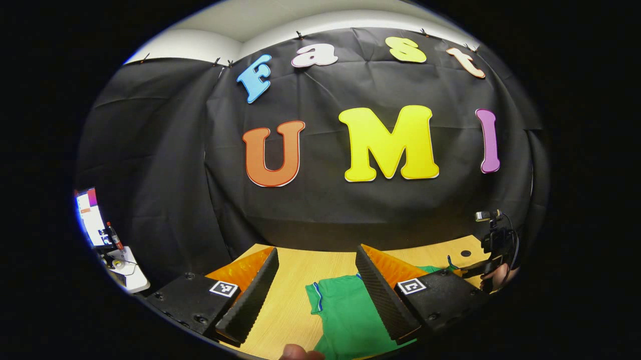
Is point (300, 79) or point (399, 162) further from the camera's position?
point (300, 79)

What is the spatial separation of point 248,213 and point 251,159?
0.288 metres

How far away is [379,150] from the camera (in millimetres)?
526

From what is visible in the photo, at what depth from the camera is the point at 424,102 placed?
17.95 inches

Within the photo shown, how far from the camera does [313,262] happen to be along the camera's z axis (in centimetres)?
54.0

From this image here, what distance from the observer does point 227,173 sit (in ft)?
2.276

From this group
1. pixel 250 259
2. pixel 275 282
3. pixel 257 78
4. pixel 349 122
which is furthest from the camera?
pixel 257 78

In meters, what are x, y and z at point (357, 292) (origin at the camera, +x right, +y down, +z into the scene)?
(0.112, 0.368, 0.357)

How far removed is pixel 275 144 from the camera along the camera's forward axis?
66.5 cm

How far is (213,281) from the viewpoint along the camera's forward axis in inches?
2.50

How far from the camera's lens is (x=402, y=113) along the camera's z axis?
1.606 feet

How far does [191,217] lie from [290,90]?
857 millimetres

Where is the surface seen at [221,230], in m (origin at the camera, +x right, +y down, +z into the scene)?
(-0.524, 0.295, 0.709)

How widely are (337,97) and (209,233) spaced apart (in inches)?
37.37

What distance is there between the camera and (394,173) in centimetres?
51.6

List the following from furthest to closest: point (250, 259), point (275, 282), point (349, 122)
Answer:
1. point (349, 122)
2. point (275, 282)
3. point (250, 259)

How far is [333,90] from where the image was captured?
1.954 ft

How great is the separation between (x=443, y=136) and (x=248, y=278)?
65.0 centimetres

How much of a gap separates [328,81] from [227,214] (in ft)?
2.927

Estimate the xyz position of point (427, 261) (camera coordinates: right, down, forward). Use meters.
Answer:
(0.401, 0.333, 0.419)

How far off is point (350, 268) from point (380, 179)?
38.0cm

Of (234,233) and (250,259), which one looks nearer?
(250,259)

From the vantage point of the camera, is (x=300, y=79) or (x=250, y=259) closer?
(x=250, y=259)
